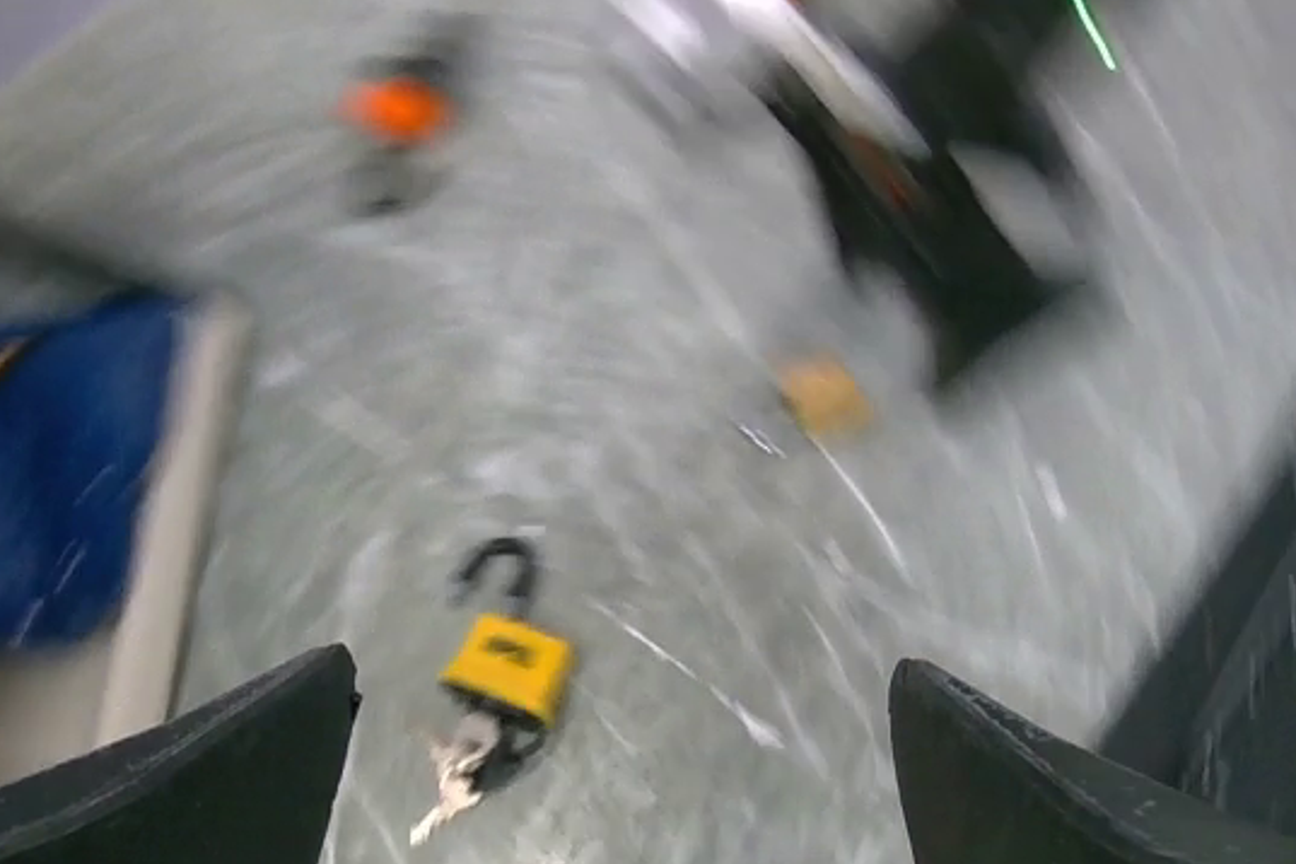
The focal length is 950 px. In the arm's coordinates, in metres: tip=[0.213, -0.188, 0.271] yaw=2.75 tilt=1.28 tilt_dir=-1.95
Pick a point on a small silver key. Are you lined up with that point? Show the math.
Small silver key: pixel (450, 785)
Going straight down, the gripper lands at: (662, 850)
Offset right in the image ≈ -0.091 m
Offset up in the image ≈ 0.025 m
Image right, in the arm's axes = (cos(yaw), sin(yaw)) = (cos(2.75), sin(2.75)) = (-0.924, 0.382)
Image up, in the arm's axes = (-sin(yaw), cos(yaw)) = (-0.382, -0.924)
Move = offset right * image right + offset up * image up = -0.091 * (-0.924, 0.382) + 0.025 * (-0.382, -0.924) = (0.075, -0.058) m
Goal = tip + move = (0.213, -0.188) + (0.075, -0.058) = (0.288, -0.246) m
Length of the move = sqrt(0.075^2 + (-0.058)^2) = 0.095 m
Lined up (within 0.02 m)? 0.095 >= 0.02, so no
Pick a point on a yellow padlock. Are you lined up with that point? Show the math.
Yellow padlock: pixel (505, 664)
Going straight down, the gripper lands at: (662, 850)
Offset right in the image ≈ -0.066 m
Offset up in the image ≈ 0.070 m
Image right, in the arm's axes = (cos(yaw), sin(yaw)) = (cos(2.75), sin(2.75)) = (-0.924, 0.382)
Image up, in the arm's axes = (-sin(yaw), cos(yaw)) = (-0.382, -0.924)
Move = offset right * image right + offset up * image up = -0.066 * (-0.924, 0.382) + 0.070 * (-0.382, -0.924) = (0.034, -0.090) m
Goal = tip + move = (0.213, -0.188) + (0.034, -0.090) = (0.247, -0.278) m
Length of the move = sqrt(0.034^2 + (-0.090)^2) = 0.096 m
Lined up (within 0.02 m)? 0.096 >= 0.02, so no
